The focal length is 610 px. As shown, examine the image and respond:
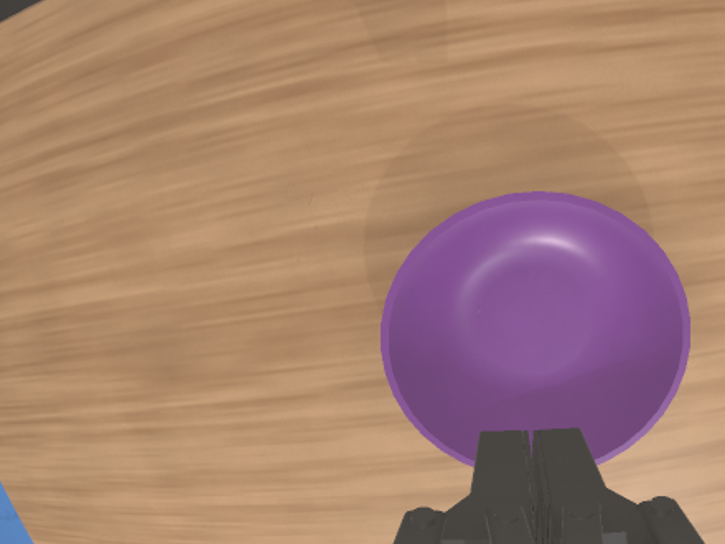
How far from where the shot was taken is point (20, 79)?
266 millimetres

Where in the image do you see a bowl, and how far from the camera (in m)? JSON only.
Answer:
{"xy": [536, 325], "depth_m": 0.236}

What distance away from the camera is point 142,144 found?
25.9cm

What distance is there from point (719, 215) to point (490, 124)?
98 mm

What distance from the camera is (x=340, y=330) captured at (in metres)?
0.261

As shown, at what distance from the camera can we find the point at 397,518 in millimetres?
284

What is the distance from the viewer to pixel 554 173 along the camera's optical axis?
8.75 inches

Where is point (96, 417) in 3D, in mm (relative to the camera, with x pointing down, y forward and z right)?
(77, 311, -148)

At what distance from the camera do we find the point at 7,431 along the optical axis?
0.335 metres

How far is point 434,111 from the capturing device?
22.6cm

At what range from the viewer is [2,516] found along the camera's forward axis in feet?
4.652

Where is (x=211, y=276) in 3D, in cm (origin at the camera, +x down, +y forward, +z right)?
(0.2, 26.8, -6.7)
